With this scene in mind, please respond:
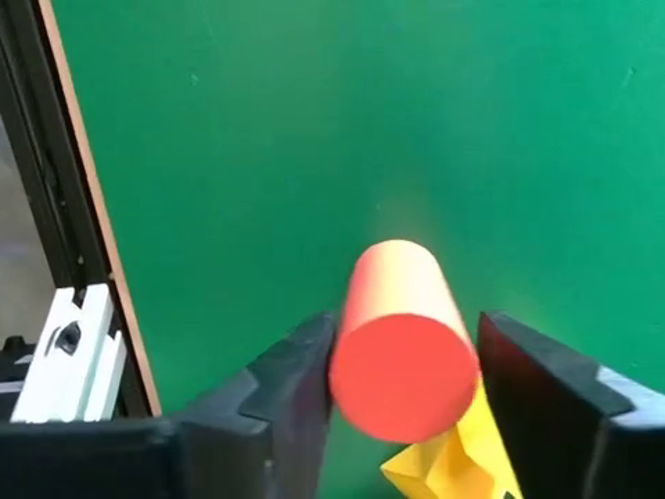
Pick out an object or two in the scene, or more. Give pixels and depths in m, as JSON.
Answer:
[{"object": "orange cylinder", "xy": [401, 345], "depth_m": 0.087}, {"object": "yellow block", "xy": [452, 455], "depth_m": 0.140}, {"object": "black frame rail", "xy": [50, 208], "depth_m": 0.156}]

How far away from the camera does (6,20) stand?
0.14 meters

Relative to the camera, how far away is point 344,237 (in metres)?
0.14

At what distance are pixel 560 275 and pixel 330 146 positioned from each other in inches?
3.25

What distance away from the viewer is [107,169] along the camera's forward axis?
0.493 feet

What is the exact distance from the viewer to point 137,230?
0.15m

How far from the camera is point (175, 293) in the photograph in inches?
6.22

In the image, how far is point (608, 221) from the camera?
132mm

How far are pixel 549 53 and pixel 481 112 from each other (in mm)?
24

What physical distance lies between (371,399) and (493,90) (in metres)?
0.09

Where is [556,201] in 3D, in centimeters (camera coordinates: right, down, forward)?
(6.8, -1.5, 13.2)

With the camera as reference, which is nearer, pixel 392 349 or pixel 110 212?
pixel 392 349

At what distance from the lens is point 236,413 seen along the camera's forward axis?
2.42 inches

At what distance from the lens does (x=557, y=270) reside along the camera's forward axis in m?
0.14

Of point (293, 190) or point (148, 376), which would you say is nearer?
point (293, 190)

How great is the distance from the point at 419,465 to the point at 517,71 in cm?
12.6

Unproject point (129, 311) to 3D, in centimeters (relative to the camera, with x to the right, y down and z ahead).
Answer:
(-6.9, 2.1, 16.2)

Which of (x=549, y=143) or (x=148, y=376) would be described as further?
(x=148, y=376)
